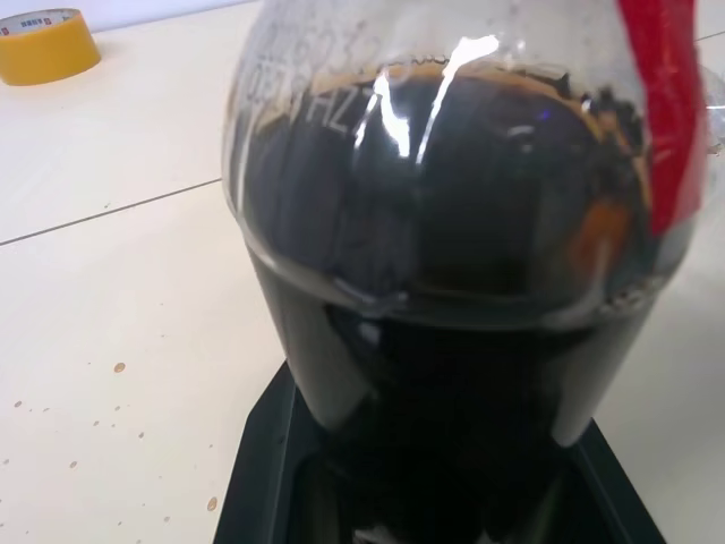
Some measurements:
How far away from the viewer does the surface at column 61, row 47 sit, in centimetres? roughly 37.0 cm
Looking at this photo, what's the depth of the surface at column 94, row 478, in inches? roughly 5.3 in
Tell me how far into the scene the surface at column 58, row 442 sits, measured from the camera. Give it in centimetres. roughly 14.5 cm
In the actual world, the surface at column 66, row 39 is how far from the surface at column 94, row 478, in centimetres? roughly 38.9 cm
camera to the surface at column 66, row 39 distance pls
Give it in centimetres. roughly 37.0 cm
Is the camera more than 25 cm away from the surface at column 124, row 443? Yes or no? no
